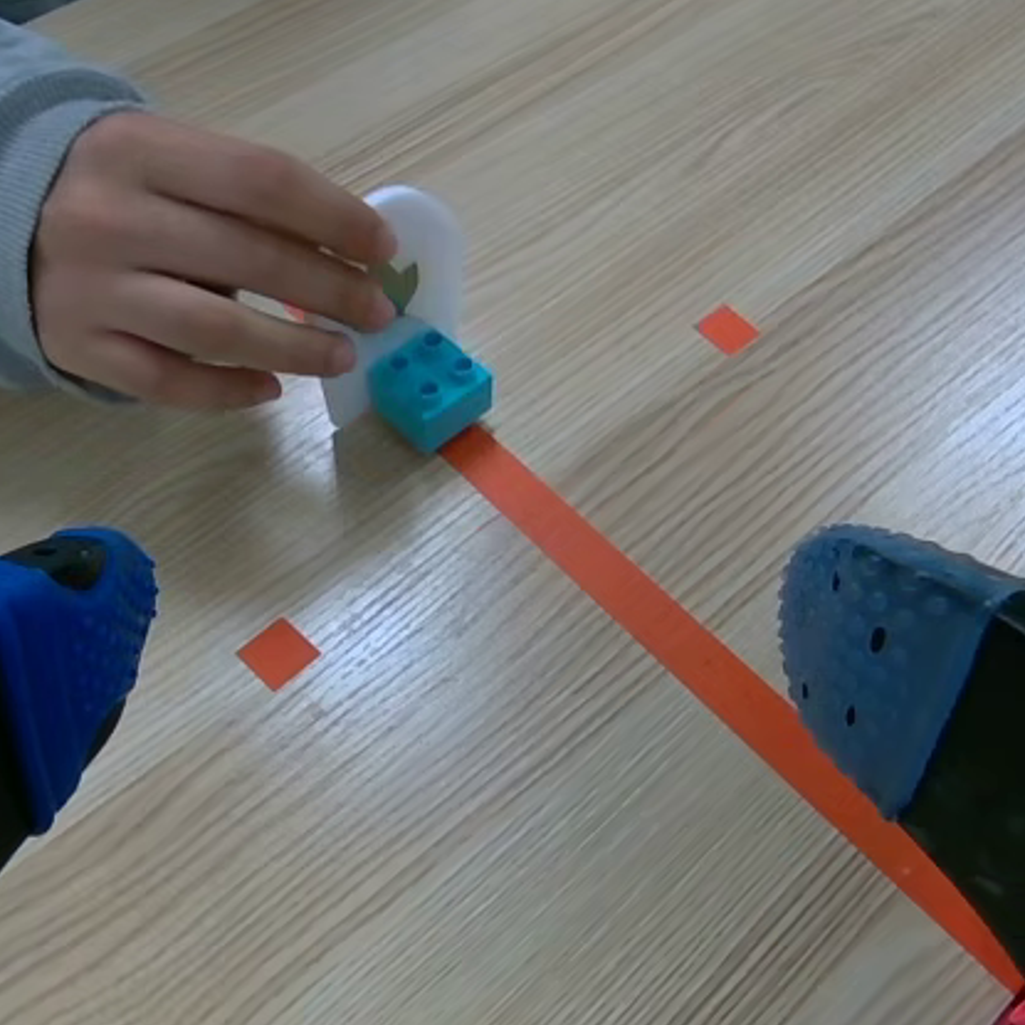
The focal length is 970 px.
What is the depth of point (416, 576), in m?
0.332
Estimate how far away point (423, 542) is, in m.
0.339
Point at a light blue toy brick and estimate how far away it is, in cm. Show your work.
Pixel: (428, 386)
Edges: (393, 351), (468, 426)
Size in the image = sqrt((468 - 393)^2 + (426 - 351)^2) = 106 px
True size ≈ 3.8 cm
Distance = focal length * true size / size in the image = 970 * 3.8 / 106 = 34.8 cm
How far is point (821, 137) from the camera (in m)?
0.441
